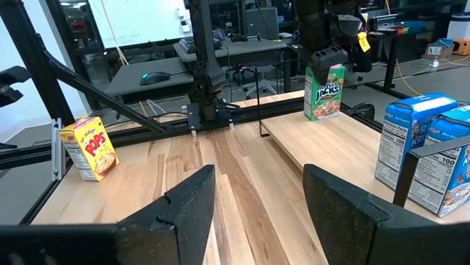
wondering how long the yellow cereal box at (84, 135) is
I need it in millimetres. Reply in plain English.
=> around 127 millimetres
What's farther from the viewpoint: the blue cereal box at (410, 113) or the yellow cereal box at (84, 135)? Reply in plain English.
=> I think the yellow cereal box.
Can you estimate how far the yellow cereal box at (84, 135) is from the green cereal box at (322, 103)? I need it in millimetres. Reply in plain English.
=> Close to 512 millimetres.
